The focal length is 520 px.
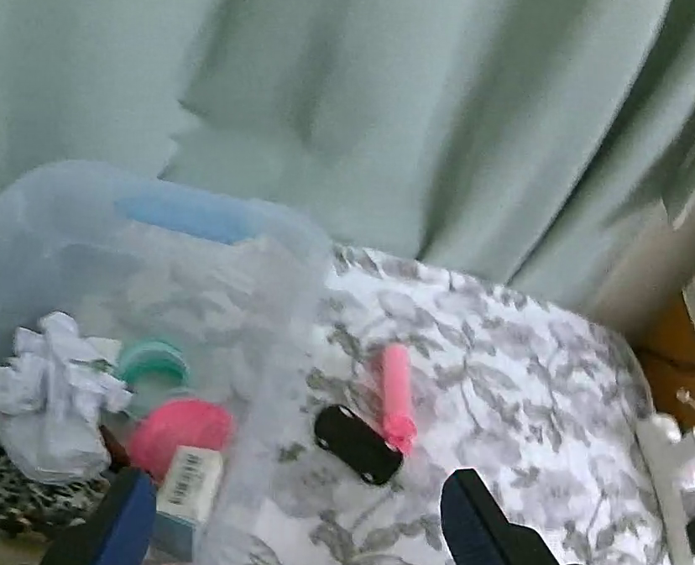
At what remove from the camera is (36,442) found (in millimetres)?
234

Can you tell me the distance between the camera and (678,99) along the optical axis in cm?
38.9

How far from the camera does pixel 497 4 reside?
1.337 feet

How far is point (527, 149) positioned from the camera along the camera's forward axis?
17.89 inches

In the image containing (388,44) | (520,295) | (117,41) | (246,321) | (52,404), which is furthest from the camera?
(520,295)

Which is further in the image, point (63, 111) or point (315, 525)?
point (63, 111)

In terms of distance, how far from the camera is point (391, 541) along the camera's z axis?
331 millimetres

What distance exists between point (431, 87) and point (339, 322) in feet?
0.792

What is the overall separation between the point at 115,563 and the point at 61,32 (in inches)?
16.02

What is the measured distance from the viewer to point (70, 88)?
14.57 inches

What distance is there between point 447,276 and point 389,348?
16.0 cm

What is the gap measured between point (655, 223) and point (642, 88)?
180mm

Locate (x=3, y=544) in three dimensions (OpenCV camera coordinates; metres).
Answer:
(-0.166, 0.124, 0.185)

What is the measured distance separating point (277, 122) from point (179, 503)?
0.364m

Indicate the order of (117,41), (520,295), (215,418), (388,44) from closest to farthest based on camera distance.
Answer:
(215,418) < (117,41) < (388,44) < (520,295)

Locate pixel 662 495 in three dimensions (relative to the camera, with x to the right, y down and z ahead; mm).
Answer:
(323, 199, 413)

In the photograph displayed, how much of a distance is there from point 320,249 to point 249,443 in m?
0.137

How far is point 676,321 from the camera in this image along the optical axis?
530mm

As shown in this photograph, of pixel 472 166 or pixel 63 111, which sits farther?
pixel 472 166

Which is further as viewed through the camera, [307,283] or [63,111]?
[63,111]

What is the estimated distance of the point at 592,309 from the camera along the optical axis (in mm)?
621

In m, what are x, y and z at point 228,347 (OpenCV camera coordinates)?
(-0.101, 0.055, 0.431)

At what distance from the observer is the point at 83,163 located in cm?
30.7
